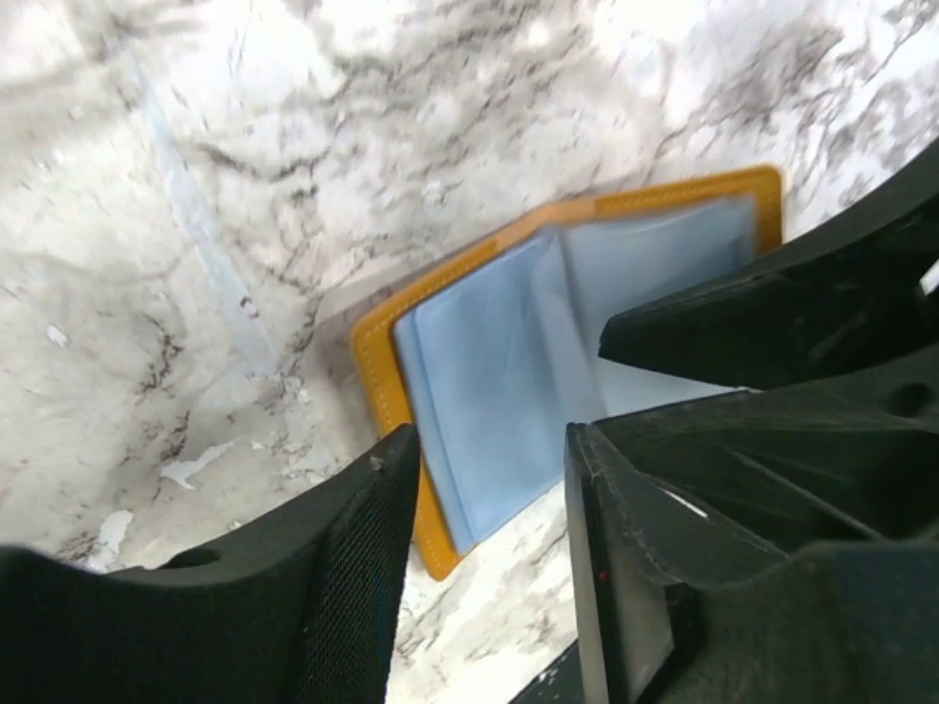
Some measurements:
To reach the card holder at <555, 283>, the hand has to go right.
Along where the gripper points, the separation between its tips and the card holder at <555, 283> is 71 mm.
